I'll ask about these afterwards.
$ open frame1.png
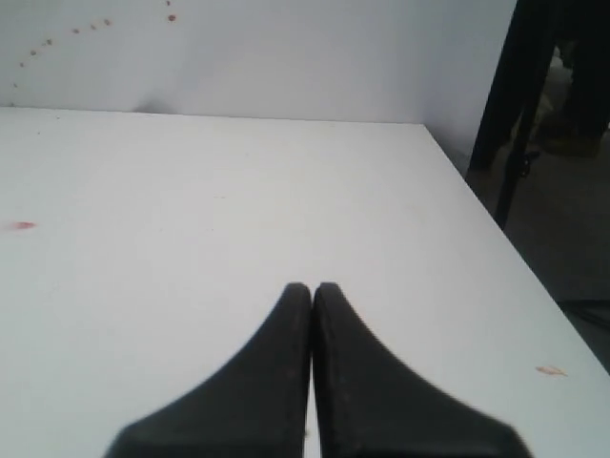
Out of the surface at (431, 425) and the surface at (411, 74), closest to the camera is the surface at (431, 425).
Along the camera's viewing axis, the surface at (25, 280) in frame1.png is 38.6 cm out.
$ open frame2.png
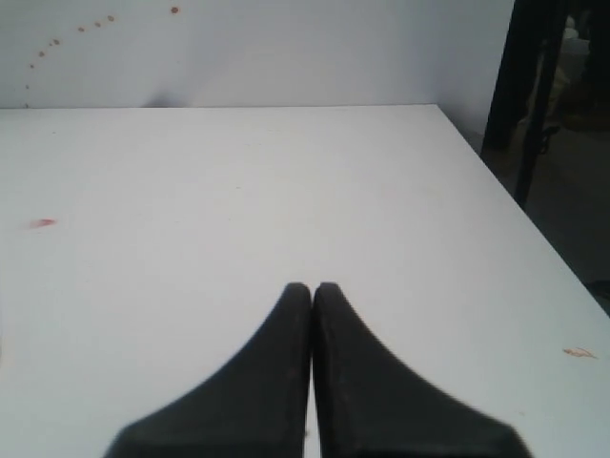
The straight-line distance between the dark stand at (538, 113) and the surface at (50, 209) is 73.3 cm.
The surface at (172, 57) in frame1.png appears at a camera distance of 67.1 cm.
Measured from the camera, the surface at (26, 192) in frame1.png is 49.9 cm away.
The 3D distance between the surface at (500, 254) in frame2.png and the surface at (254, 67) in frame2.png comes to 43.9 cm.
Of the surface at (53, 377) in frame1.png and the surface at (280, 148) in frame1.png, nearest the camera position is the surface at (53, 377) in frame1.png.
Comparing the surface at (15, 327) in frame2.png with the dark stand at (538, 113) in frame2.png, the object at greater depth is the dark stand at (538, 113) in frame2.png.
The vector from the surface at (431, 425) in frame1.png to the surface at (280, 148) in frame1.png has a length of 60.2 cm.
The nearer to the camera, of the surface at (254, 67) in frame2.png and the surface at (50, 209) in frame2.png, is the surface at (50, 209) in frame2.png.
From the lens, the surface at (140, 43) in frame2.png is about 66.0 cm away.
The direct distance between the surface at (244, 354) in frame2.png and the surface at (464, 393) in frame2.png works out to 27.1 cm.
